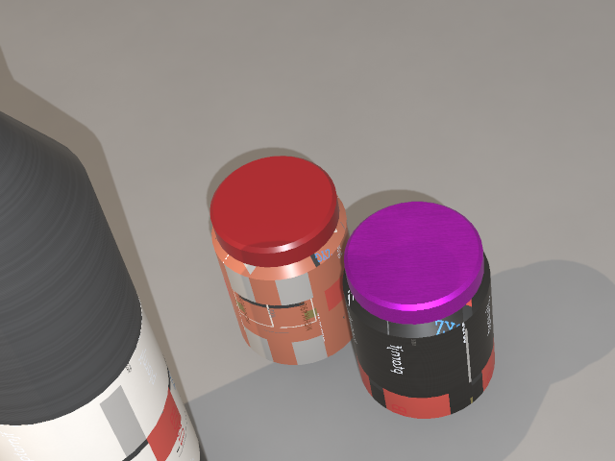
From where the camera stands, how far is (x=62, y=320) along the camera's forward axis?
1.507 feet

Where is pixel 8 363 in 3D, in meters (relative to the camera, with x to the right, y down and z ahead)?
(-0.111, 0.049, 0.462)

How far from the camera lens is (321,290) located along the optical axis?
2.072 ft

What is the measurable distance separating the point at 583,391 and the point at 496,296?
76mm

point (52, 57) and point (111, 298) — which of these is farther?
point (52, 57)

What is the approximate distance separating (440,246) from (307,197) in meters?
0.07

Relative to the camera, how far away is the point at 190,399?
67.7 centimetres

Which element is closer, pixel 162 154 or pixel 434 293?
pixel 434 293

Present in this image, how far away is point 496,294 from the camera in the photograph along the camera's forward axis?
0.69 meters

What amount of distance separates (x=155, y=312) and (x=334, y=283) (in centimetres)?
13.2

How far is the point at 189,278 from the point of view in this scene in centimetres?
73.1

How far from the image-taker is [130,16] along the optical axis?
89.2 cm

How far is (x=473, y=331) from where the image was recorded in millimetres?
599

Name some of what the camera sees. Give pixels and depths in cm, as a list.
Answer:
- jar (283,257): 60.7 cm

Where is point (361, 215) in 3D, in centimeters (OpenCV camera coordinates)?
(3.2, -0.9, 74.2)

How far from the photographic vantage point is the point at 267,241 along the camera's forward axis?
60.6 cm

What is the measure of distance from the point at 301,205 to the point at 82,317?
0.582 ft
